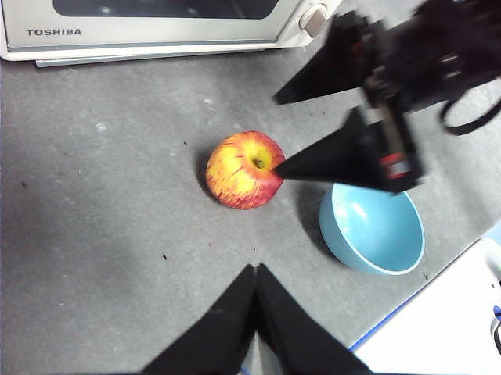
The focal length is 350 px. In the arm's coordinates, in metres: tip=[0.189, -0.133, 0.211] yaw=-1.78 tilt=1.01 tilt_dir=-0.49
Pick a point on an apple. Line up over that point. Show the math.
Apple: pixel (243, 180)
Where the gripper would land: (156, 357)
Error right in the image ≈ 0.042 m
Error up in the image ≈ 0.135 m
Image right, in the arm's axes = (cos(yaw), sin(yaw)) = (cos(-1.78), sin(-1.78)) = (-0.208, -0.978)
Image up, in the arm's axes = (-sin(yaw), cos(yaw)) = (0.978, -0.208)
Move = error right · image right + error up · image up = 0.042 · (-0.208, -0.978) + 0.135 · (0.978, -0.208) = (0.123, -0.069) m
Goal = tip + move = (0.189, -0.133) + (0.123, -0.069) = (0.312, -0.202) m
Length of the move = √(0.123² + (-0.069)²) = 0.141 m
Lined up before the move (within 0.02 m)? 0.141 ≥ 0.02, so no
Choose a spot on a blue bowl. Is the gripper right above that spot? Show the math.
Blue bowl: pixel (371, 228)
Where the gripper would land: (156, 357)
Error right in the image ≈ 0.227 m
Error up in the image ≈ 0.151 m
Image right, in the arm's axes = (cos(yaw), sin(yaw)) = (cos(-1.78), sin(-1.78)) = (-0.208, -0.978)
Image up, in the arm's axes = (-sin(yaw), cos(yaw)) = (0.978, -0.208)
Move = error right · image right + error up · image up = 0.227 · (-0.208, -0.978) + 0.151 · (0.978, -0.208) = (0.100, -0.253) m
Goal = tip + move = (0.189, -0.133) + (0.100, -0.253) = (0.289, -0.386) m
Length of the move = √(0.100² + (-0.253)²) = 0.272 m
Lined up (within 0.02 m)? 0.272 ≥ 0.02, so no
